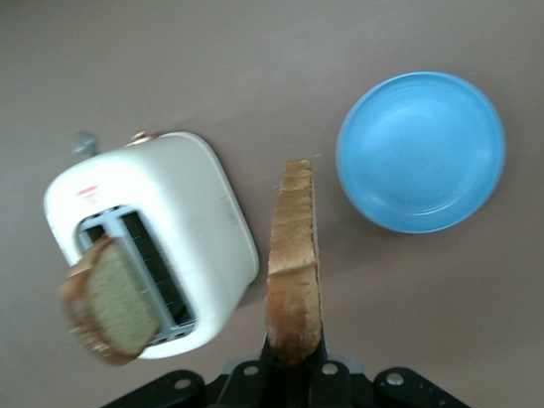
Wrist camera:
For a person standing where the camera is and facing the same way, which hand, right or left, is farther from the blue plate seen at (421,150)? left
Should a planner that only sees the left half of the picture be able to grasp the white toaster? yes
If the goal is to get the white toaster nearer the photo's vertical midline, should I tap its right or left side? left
